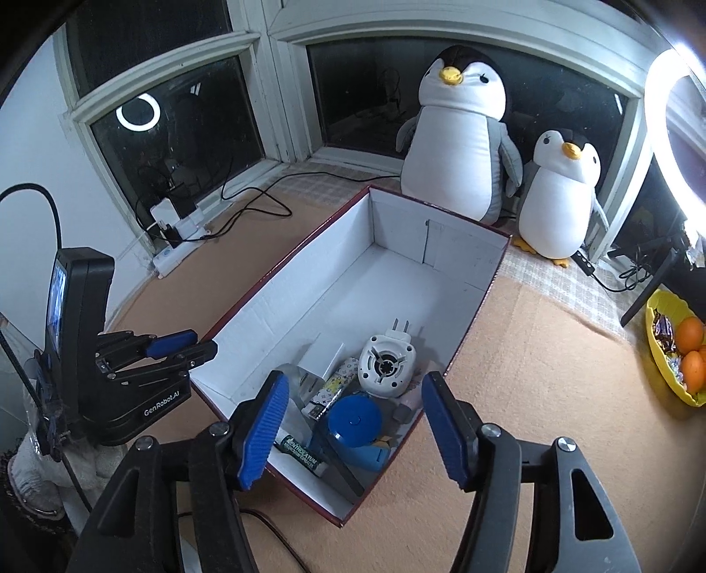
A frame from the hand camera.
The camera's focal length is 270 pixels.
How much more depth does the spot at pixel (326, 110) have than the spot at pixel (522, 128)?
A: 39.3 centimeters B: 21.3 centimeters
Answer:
B: 21.3 centimeters
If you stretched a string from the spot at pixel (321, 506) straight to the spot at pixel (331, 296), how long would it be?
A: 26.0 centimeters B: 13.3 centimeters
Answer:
A: 26.0 centimeters
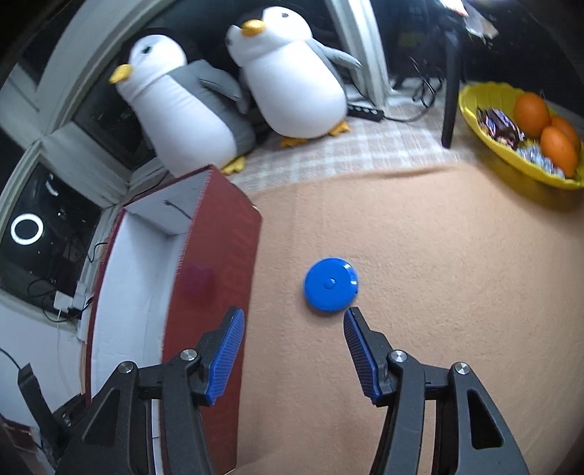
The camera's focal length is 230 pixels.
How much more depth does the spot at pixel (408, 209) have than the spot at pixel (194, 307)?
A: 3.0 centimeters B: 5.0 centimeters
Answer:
B: 5.0 centimeters
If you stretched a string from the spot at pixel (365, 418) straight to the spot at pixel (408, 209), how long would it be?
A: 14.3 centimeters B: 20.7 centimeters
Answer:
B: 20.7 centimeters
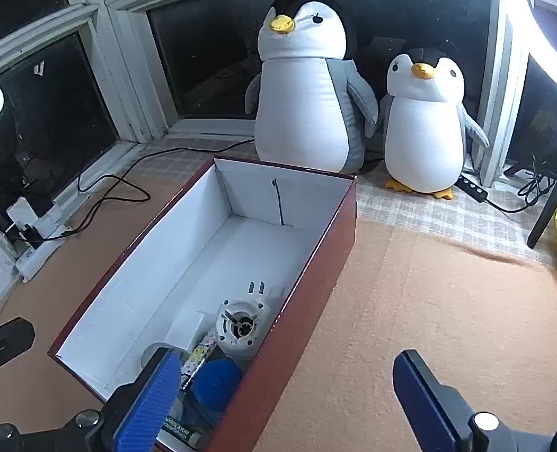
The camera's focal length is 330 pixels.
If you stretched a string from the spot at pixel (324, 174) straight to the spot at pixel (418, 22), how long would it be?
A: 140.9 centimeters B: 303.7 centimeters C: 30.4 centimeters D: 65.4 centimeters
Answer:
C: 30.4 centimeters
